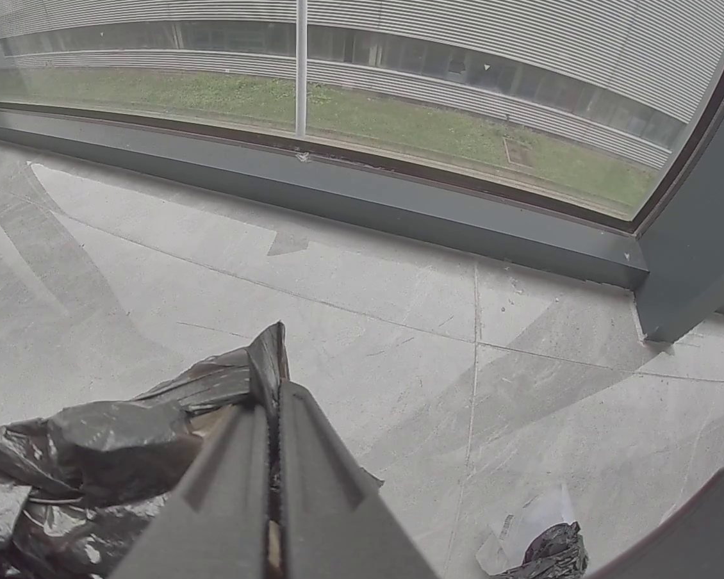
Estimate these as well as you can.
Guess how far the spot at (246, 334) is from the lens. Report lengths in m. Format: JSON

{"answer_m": 0.337}

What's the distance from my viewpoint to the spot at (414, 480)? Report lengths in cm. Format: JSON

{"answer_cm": 30.1}

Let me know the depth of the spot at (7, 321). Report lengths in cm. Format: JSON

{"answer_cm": 24.6}

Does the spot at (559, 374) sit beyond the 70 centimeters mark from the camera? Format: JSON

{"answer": false}

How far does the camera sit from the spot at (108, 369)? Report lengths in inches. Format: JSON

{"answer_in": 10.7}

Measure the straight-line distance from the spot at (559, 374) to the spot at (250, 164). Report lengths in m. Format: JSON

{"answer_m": 0.464}

